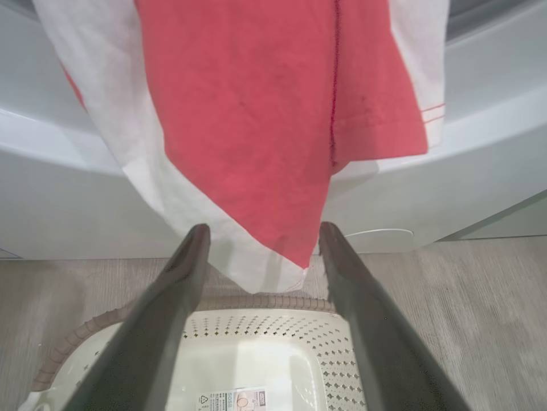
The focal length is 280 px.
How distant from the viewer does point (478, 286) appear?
48.9 centimetres

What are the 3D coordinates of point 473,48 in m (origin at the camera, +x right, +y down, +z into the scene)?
(0.099, -0.077, 0.132)

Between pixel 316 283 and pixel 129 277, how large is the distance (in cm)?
26.5

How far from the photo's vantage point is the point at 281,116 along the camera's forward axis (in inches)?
4.54

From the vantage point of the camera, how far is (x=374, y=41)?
0.333 feet

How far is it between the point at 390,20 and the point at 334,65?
0.085 ft

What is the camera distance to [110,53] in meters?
0.10

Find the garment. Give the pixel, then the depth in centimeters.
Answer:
(250,115), 11.5 centimeters

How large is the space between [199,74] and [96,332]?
23.2 centimetres

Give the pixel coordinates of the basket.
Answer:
(273, 342)

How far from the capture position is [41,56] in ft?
0.39

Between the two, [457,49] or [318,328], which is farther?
[318,328]

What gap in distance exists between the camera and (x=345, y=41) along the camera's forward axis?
102 mm

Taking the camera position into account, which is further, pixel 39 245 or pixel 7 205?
pixel 39 245

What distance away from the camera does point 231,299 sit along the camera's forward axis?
0.823ft

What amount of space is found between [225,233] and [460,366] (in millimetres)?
463

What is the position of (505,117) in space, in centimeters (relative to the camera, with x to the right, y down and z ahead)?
(14.3, -5.4, 16.7)

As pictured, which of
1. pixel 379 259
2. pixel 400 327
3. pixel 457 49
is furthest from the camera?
pixel 379 259

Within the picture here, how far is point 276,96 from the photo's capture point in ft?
0.36
